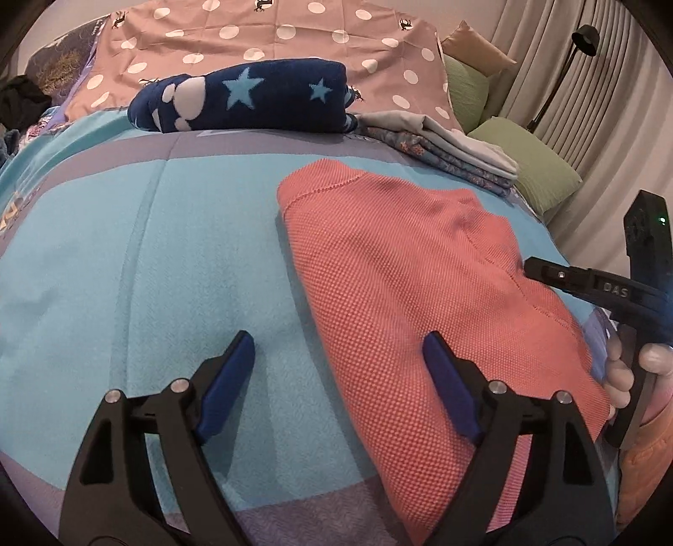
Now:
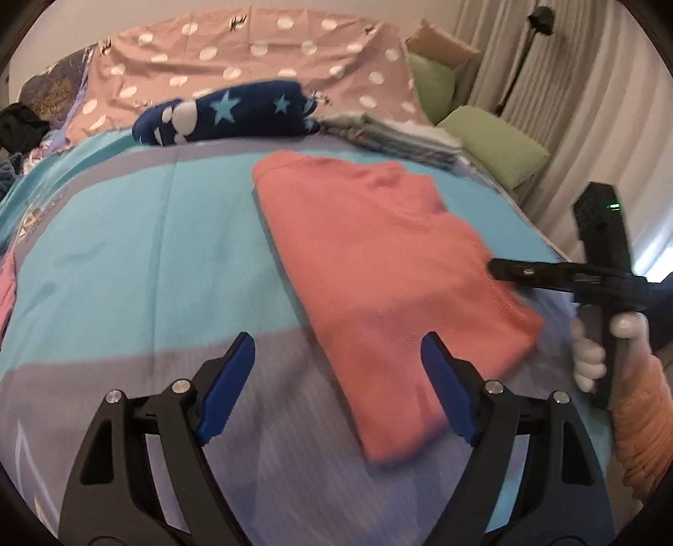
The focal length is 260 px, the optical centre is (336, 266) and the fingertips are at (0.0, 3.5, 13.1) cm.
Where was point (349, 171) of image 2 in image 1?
[421, 201]
